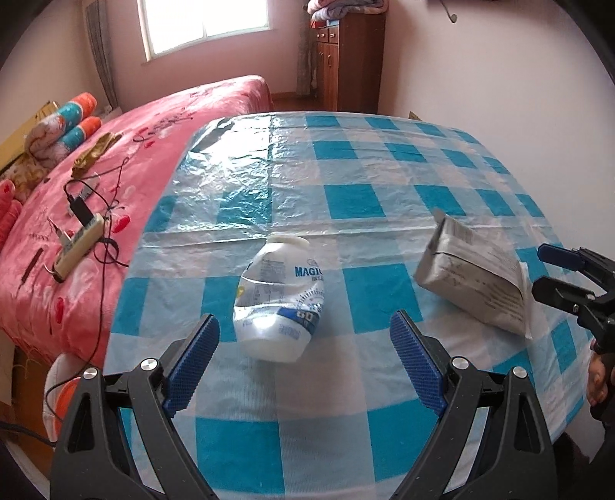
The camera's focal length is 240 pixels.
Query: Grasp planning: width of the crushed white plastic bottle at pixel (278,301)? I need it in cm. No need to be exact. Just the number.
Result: 6
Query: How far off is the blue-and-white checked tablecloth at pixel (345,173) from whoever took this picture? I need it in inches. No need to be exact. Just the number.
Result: 11
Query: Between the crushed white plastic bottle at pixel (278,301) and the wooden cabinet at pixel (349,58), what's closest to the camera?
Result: crushed white plastic bottle
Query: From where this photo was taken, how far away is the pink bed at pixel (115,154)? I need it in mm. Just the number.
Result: 642
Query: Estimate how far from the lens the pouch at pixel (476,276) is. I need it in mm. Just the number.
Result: 156
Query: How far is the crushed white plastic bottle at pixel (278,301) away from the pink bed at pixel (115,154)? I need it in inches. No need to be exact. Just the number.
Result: 38
